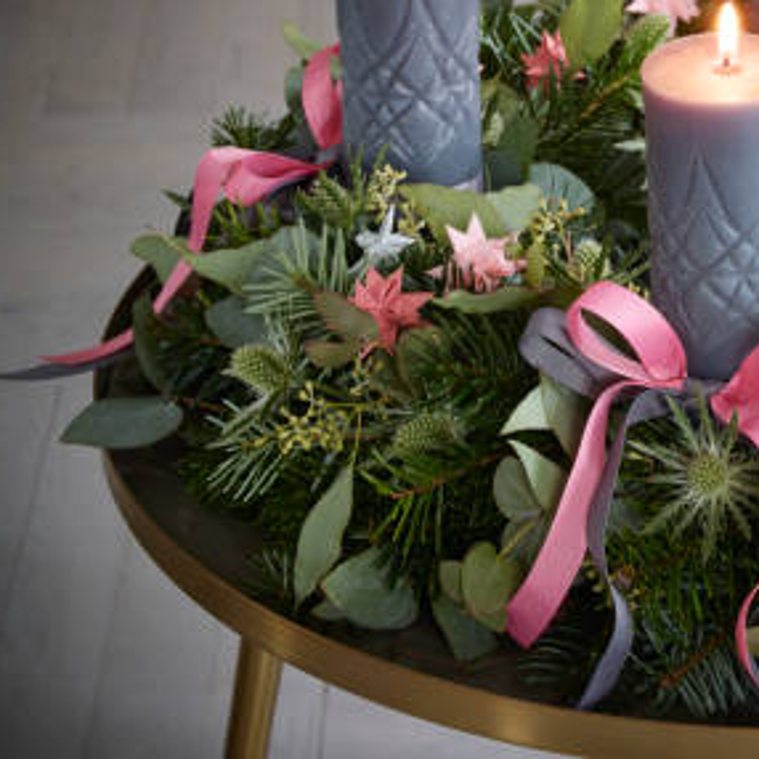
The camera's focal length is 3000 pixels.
From the lit candle seen at (725, 187) to the grey ribbon seen at (656, 404) it is 10 cm.
